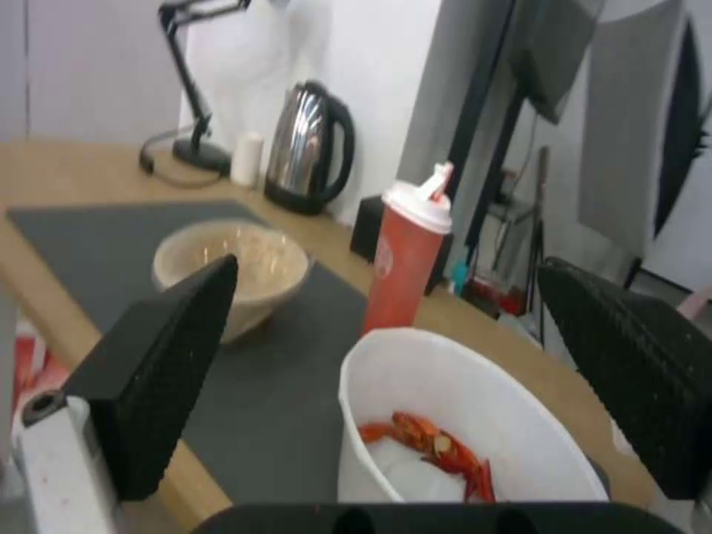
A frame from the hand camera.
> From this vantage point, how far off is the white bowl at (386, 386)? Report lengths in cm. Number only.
39.1
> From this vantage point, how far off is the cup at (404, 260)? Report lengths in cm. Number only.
42.7
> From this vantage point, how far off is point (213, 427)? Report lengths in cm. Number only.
34.2
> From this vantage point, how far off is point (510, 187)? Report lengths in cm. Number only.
199.4
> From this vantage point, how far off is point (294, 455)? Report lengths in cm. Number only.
34.9
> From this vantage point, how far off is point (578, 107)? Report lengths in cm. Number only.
255.8
